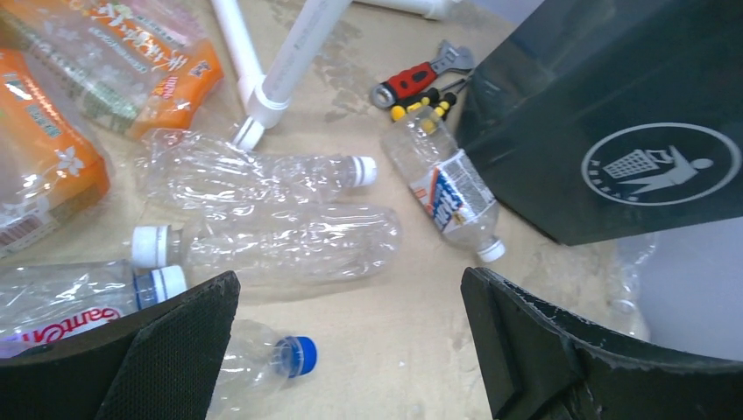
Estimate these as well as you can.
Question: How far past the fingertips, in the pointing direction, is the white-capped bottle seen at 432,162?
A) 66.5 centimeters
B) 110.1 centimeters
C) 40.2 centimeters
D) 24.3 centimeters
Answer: D) 24.3 centimeters

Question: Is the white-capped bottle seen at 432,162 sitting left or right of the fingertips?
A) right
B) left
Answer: A) right

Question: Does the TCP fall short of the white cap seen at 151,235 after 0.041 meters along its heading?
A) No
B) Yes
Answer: B) Yes

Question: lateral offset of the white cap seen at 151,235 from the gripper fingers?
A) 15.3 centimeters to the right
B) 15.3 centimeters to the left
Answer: B) 15.3 centimeters to the left

